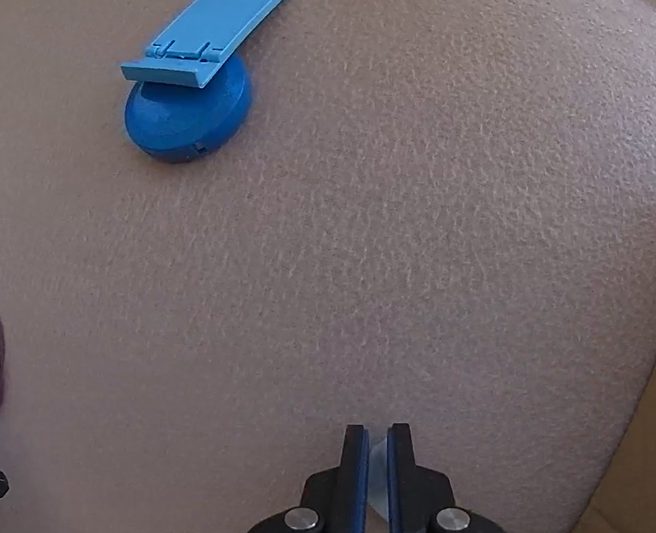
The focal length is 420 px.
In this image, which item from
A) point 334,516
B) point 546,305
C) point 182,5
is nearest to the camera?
point 334,516

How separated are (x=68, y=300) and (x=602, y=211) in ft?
0.79

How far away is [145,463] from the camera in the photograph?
0.15m

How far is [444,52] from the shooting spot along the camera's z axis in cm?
16.5

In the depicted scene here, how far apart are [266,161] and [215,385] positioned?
91 mm

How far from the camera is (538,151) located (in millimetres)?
154

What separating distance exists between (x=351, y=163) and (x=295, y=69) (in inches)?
2.14

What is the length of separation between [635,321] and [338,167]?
13.8 cm

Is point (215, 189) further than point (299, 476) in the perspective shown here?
Yes

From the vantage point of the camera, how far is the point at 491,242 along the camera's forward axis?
0.15 m

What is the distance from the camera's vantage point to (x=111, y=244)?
0.17 meters

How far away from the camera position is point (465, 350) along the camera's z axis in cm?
14.6

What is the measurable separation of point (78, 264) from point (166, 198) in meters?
0.05

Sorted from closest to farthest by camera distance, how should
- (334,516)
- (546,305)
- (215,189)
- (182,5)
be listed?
(334,516) → (546,305) → (215,189) → (182,5)

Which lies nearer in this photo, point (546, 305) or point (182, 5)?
point (546, 305)

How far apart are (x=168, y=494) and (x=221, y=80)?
175 millimetres

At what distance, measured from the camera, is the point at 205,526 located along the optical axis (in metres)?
0.15

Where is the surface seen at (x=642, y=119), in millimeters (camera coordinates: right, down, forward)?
(147, -79, 152)

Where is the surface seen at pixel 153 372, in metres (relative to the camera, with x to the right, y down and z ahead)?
(-0.073, 0.041, 0.158)

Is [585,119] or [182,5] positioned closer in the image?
[585,119]

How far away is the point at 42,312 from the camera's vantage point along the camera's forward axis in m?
0.17

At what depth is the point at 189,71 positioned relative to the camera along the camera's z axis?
0.491ft

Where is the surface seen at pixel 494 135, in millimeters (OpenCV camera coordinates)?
(66, -56, 157)
